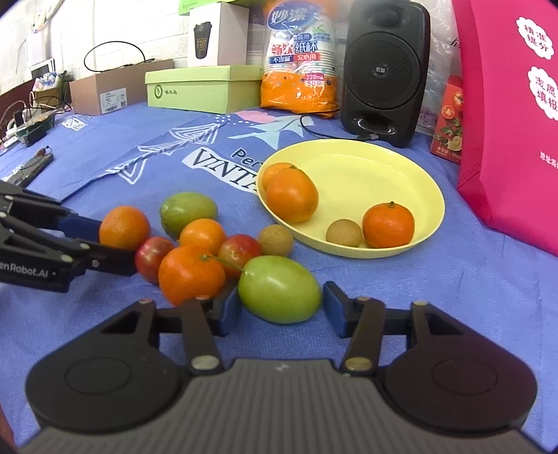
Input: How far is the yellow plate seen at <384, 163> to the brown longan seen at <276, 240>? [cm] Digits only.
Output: 19.1
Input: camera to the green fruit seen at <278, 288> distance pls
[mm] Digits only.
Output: 118
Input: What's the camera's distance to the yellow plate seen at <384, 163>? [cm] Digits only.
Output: 29.0
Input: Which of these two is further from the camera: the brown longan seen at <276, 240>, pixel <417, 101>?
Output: pixel <417, 101>
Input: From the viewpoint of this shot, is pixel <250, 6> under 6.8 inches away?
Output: no
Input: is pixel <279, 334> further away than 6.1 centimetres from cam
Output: yes
